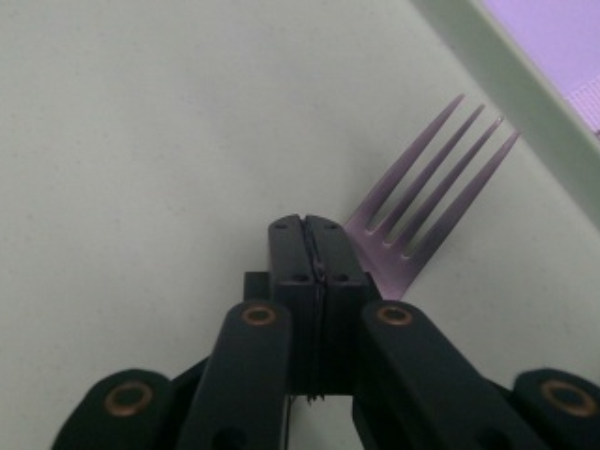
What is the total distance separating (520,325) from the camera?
4.57 inches

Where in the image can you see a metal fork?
[435,201]

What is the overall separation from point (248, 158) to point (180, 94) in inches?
1.15

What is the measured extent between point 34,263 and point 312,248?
0.253 ft

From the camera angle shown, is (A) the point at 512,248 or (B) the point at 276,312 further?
(A) the point at 512,248

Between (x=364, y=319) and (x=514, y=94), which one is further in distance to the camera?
(x=514, y=94)

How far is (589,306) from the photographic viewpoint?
11.9cm

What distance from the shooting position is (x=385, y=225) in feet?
0.341

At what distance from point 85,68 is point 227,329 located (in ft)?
0.326

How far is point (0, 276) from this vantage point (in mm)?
104

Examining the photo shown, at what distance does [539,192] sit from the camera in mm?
126

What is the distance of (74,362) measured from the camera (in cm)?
10.1

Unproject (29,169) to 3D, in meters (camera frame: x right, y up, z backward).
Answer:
(-0.078, 0.016, -0.111)

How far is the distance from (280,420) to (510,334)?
0.290ft

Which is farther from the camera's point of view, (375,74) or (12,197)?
(375,74)

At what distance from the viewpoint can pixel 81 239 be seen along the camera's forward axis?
10.8cm

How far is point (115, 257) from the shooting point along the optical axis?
10.8 centimetres

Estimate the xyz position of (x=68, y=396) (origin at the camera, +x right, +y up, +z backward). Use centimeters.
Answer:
(-6.0, -4.4, -9.9)
